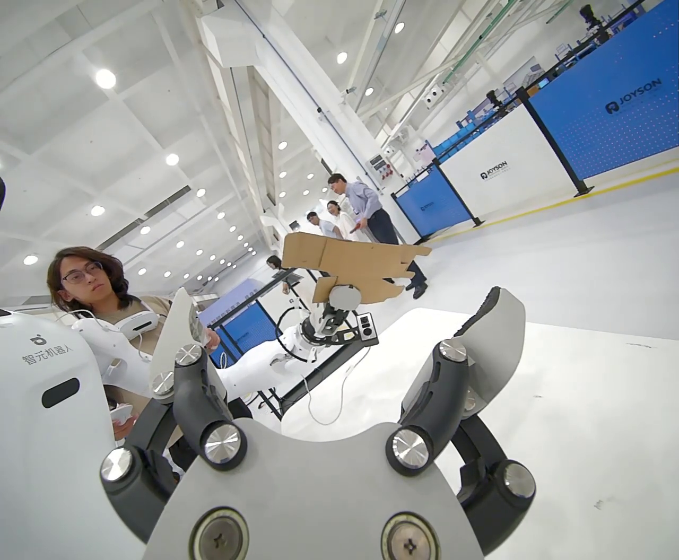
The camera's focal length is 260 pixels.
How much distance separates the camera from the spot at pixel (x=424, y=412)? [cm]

6.9

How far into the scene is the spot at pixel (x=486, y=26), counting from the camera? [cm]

375.2

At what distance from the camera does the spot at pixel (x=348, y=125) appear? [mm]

2786

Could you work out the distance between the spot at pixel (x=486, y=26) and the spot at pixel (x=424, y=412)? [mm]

6198

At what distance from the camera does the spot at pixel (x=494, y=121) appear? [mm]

2903

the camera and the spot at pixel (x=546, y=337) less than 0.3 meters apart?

No.

